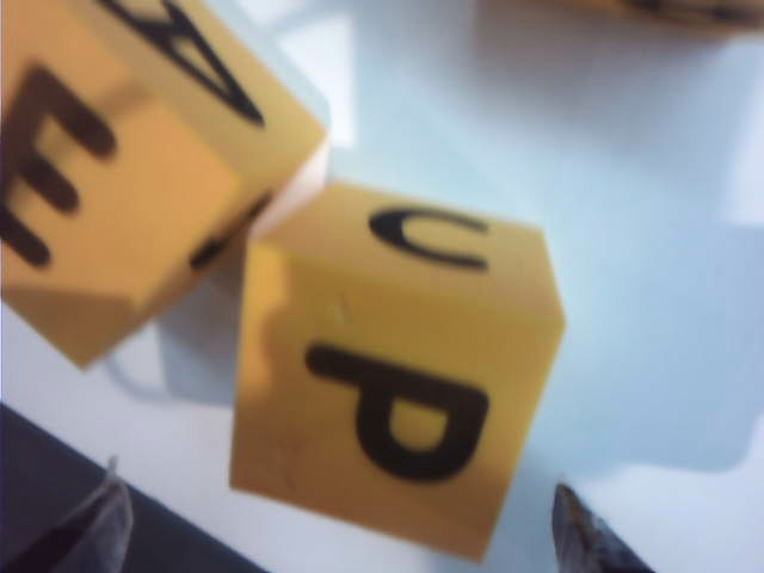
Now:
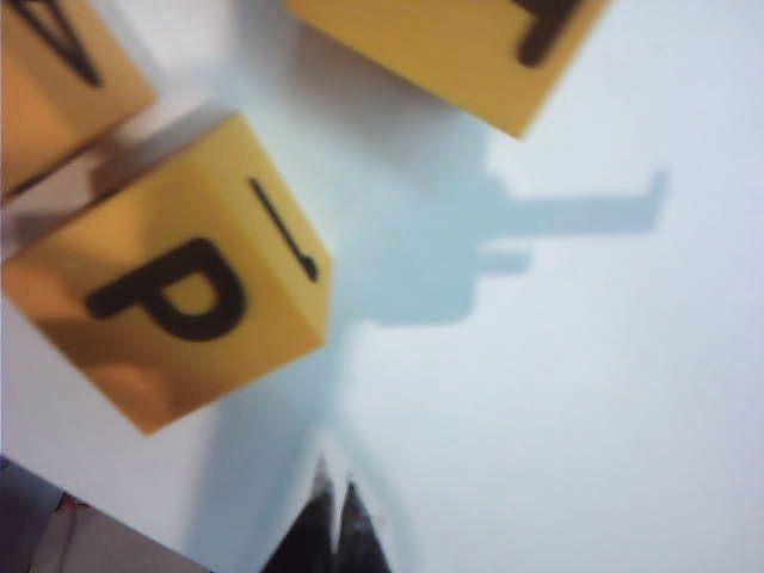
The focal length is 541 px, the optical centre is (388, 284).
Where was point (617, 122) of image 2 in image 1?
out of view
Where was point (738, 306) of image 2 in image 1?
out of view
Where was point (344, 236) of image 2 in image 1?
[571, 264]
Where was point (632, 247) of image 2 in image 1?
out of view
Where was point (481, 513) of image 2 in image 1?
out of view
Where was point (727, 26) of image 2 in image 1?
out of view
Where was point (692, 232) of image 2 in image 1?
out of view
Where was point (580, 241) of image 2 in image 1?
out of view
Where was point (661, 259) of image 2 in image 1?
out of view
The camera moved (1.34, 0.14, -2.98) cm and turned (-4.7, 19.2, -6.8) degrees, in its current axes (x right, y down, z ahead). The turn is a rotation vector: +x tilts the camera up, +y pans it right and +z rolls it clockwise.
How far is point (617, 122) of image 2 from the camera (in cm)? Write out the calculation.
Same point in image 1: out of view, so can't triangulate
Depth ≈ 15.8 cm
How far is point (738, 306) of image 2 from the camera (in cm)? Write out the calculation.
Same point in image 1: out of view, so can't triangulate
Depth ≈ 18.9 cm
